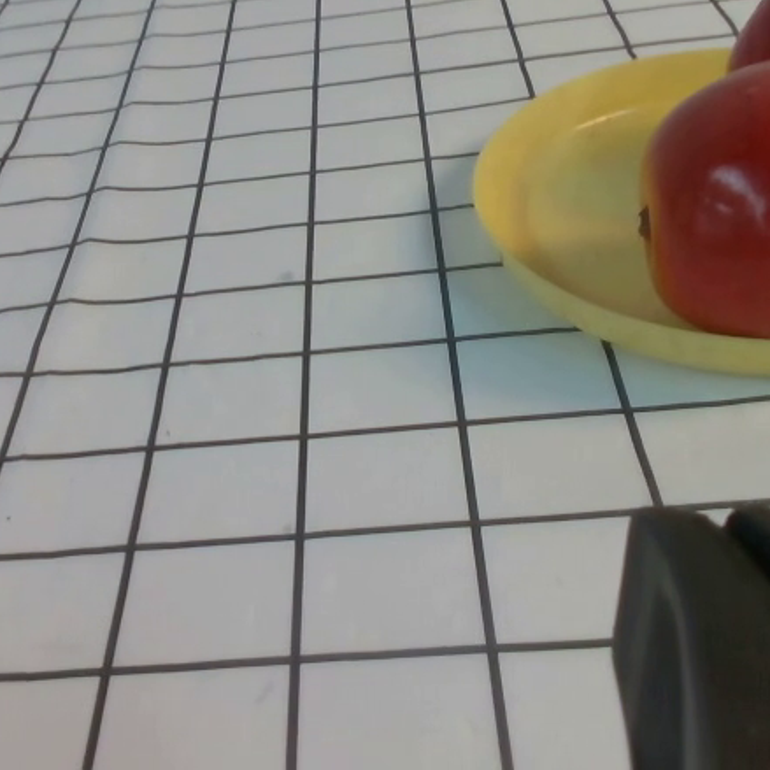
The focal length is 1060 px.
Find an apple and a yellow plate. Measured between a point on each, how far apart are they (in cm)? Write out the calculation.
Apple: pixel (762, 199), depth ≈ 27.0 cm
Yellow plate: pixel (553, 211), depth ≈ 38.9 cm
Gap across the image ≈ 2.8 cm
Depth gap = 38.9 − 27.0 = 11.9 cm
Distance = √(gap across the image² + depth gap²) = √(2.8² + 11.9²) = 12.2 cm
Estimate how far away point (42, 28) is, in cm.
62.0
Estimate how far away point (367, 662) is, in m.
0.257
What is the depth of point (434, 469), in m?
0.302
